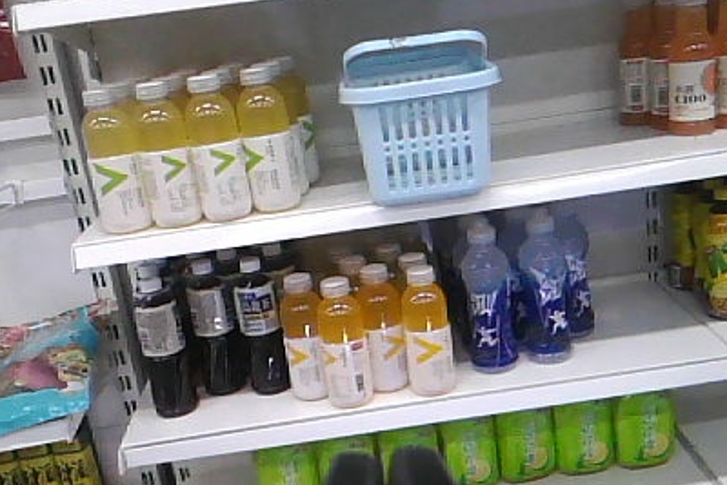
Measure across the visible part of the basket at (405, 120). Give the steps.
Real size ≈ 16.3 cm
Opposite edges: (356, 126), (488, 110)
Size in pixels = √((488 - 356)² + (126 - 110)²) = 133 px
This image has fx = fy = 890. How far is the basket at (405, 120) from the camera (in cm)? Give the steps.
Distance from the camera = focal length · real size / size in pixels = 890 · 16.3 / 133 = 109.1 cm
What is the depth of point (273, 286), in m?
1.332
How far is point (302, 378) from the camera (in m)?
1.307
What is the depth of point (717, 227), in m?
1.247
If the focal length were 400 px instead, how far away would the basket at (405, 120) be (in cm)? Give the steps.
Distance from the camera = focal length · real size / size in pixels = 400 · 16.3 / 133 = 49.0 cm
